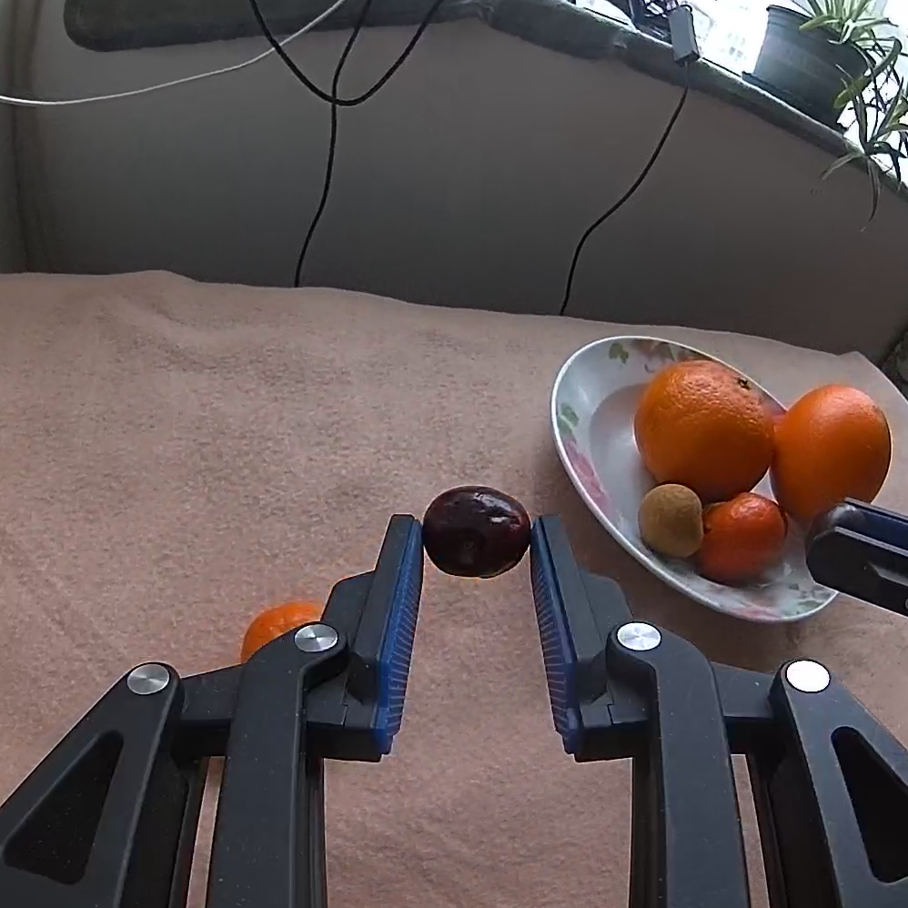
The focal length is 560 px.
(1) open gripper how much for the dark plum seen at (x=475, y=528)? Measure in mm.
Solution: 23 mm
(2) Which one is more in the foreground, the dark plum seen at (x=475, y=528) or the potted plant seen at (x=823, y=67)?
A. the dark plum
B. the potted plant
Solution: A
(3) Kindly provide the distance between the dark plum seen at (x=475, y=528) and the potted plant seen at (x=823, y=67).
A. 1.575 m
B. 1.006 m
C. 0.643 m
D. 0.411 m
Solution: C
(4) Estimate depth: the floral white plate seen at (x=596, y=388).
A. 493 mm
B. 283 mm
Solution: B
